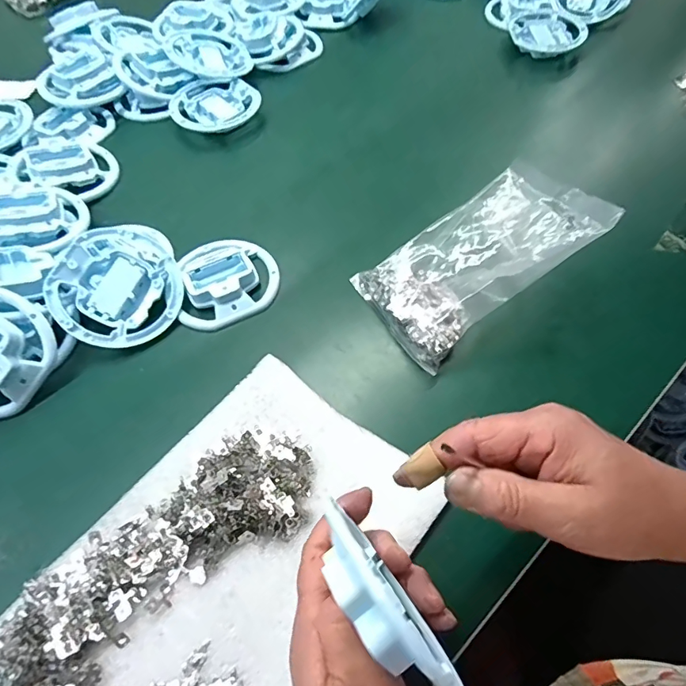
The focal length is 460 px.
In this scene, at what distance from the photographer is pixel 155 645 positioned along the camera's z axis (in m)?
0.287

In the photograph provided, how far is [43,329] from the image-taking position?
0.398 meters

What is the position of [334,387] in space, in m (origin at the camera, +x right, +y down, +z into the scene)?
(-0.006, 0.039, 0.384)

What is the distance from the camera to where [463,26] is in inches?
28.33

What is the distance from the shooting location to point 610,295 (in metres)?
0.421

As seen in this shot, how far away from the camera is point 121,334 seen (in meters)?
0.420

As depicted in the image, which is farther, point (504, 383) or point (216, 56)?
point (216, 56)

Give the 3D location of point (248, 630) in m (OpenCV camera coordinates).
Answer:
(-0.059, 0.183, 0.287)

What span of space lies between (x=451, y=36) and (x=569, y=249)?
0.511m

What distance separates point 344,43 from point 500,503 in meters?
0.714

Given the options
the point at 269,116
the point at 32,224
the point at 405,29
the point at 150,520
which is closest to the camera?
the point at 150,520

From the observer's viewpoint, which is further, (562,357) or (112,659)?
(562,357)

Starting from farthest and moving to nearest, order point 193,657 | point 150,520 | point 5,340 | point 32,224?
point 32,224, point 5,340, point 150,520, point 193,657

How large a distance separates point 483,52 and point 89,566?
741 millimetres

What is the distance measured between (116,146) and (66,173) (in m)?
0.080

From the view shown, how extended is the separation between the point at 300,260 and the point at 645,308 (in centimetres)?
33.2

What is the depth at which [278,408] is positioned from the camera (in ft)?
1.204

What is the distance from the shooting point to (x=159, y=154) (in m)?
0.586

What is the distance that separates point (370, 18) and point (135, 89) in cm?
37.6

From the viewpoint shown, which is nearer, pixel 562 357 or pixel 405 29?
pixel 562 357

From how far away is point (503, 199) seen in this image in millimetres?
434

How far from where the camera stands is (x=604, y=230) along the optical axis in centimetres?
36.0

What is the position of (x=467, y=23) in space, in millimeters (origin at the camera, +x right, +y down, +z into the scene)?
(192, -480, 720)
